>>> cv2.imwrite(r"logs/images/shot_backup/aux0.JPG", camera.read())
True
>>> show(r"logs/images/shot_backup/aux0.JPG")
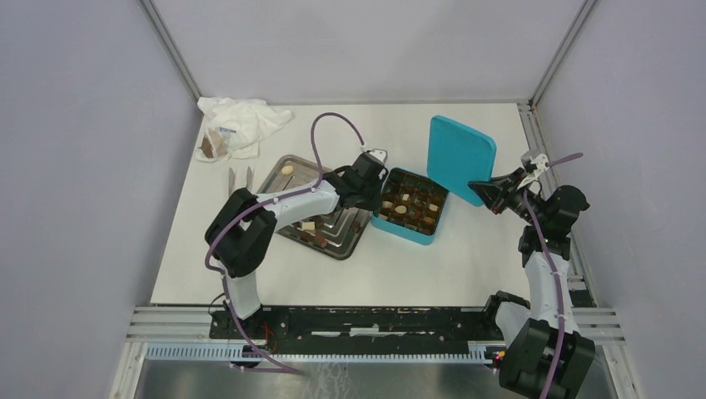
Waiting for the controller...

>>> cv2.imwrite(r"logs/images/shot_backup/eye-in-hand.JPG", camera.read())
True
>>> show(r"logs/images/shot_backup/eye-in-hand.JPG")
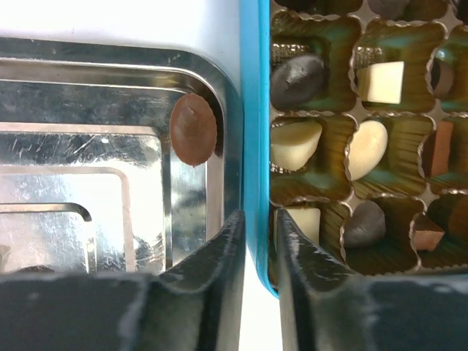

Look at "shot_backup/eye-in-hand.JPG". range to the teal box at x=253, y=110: 0.142 m
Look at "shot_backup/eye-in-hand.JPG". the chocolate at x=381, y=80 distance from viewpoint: 0.164 m
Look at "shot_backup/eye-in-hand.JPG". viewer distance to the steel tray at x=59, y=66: 0.158 m
